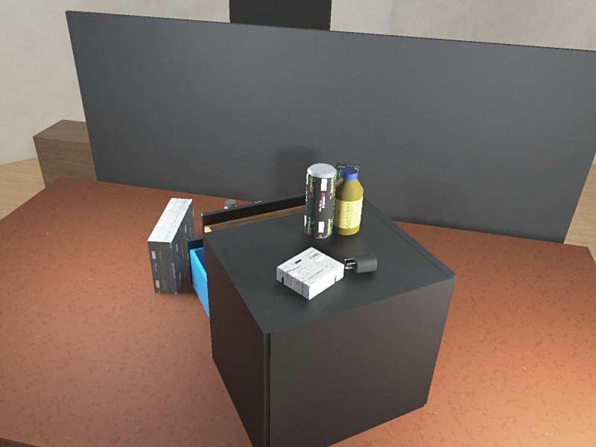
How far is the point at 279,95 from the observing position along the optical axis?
179.7cm

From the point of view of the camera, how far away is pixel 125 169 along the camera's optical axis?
208.9cm

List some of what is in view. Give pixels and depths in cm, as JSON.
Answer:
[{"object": "charger", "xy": [362, 263], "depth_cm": 87.9}, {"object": "can", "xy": [319, 200], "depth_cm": 93.5}, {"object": "bottle", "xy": [347, 203], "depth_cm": 95.9}, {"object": "box", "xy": [171, 246], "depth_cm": 126.4}]

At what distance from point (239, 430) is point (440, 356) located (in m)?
0.484

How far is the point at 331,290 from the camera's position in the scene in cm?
84.9

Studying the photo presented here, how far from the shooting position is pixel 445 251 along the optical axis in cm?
155.2

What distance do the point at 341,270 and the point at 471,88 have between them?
1.047 meters

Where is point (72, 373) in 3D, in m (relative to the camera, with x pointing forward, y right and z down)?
(1.109, -0.480, 0.320)

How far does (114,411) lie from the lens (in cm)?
103.0

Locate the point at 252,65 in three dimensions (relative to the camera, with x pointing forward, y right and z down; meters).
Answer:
(1.764, -0.155, -0.534)

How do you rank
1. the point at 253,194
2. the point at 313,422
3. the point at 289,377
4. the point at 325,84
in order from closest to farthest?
the point at 289,377
the point at 313,422
the point at 325,84
the point at 253,194

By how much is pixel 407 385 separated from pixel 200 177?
4.232ft

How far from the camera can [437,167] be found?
1807 millimetres

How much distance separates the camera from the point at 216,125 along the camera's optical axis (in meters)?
1.905

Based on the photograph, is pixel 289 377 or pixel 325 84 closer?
pixel 289 377

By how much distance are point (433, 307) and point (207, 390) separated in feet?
1.645

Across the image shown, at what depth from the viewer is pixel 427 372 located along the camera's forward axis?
1.005 metres

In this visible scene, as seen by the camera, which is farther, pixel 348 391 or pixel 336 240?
pixel 336 240
